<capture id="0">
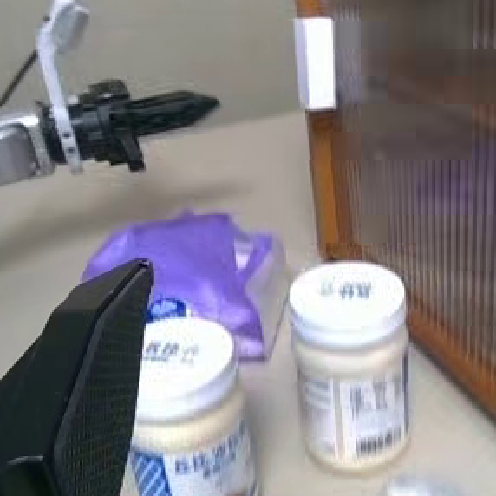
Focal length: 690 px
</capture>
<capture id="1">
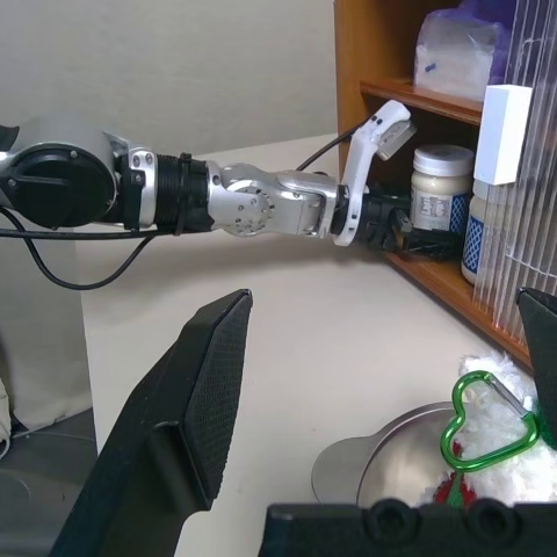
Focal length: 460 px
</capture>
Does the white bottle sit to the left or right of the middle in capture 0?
right
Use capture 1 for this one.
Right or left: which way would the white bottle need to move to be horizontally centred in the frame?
left
